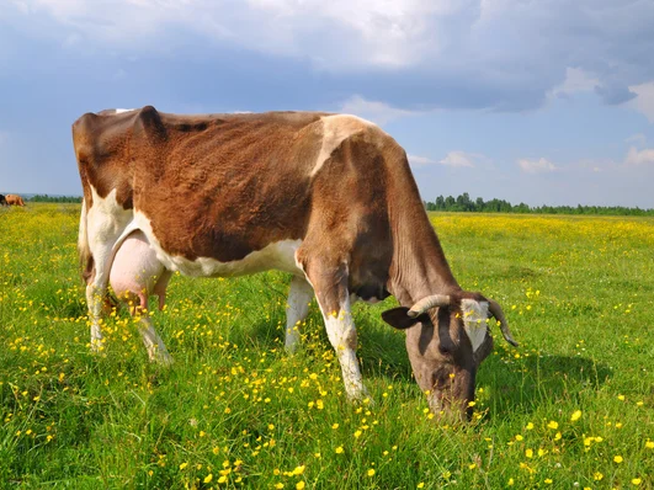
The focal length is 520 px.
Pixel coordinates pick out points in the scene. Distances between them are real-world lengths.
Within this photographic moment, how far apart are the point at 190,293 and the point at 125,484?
537cm

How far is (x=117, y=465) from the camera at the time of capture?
3.15 meters

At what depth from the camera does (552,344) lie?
6897mm

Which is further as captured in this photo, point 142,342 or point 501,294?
point 501,294

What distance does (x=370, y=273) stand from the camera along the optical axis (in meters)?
4.71

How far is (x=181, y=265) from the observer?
5426mm

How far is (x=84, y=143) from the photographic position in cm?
592

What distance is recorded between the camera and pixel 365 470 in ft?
10.2

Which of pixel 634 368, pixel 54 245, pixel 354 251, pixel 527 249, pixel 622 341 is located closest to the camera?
pixel 354 251

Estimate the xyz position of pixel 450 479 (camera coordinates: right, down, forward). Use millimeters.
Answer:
(766, 1458, 3218)

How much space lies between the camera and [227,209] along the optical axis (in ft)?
16.5

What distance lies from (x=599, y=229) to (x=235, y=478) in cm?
2772

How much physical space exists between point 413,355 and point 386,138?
6.62 ft

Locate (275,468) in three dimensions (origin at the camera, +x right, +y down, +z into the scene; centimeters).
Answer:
(-31, 132, 309)

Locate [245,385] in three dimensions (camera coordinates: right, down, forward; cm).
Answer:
(-63, 110, 405)

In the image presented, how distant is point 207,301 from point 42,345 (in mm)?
3540

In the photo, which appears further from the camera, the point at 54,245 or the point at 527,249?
the point at 527,249

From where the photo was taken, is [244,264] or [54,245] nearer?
[244,264]

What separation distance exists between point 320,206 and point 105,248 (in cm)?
276

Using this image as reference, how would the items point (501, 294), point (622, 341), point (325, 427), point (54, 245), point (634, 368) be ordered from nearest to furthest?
point (325, 427), point (634, 368), point (622, 341), point (501, 294), point (54, 245)

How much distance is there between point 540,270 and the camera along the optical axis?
1339 cm

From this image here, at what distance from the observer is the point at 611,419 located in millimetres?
3935

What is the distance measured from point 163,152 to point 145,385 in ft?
8.34
